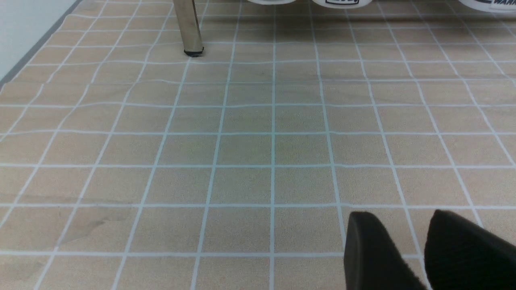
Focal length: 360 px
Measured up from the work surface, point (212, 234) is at 0.0 cm.
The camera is 21.5 cm above the work surface.
